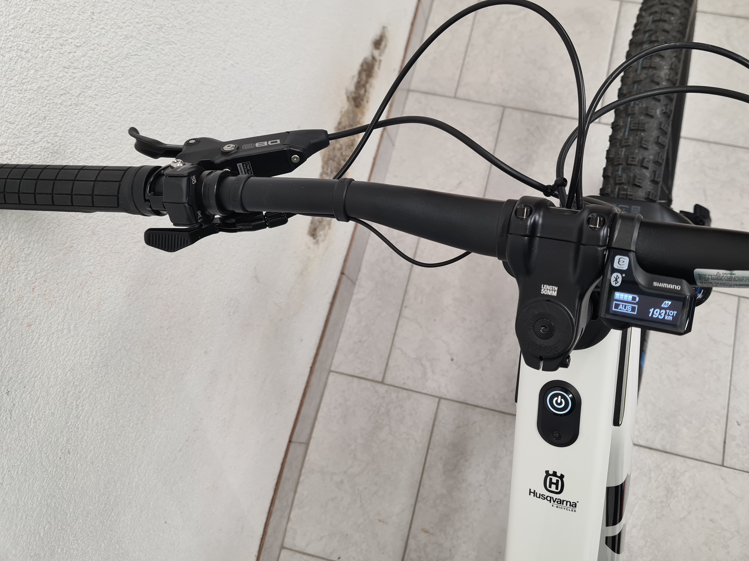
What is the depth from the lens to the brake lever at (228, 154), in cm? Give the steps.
Edge pixels: (135, 144), (327, 146)
True size parallel to the image plane ~ 13.6 cm
Size in pixels = sqrt((327 - 135)**2 + (146 - 144)**2) = 192 px
Focal length ~ 640 px
Distance = focal length * true size / size in pixels = 640 * 13.6 / 192 = 45.3 cm
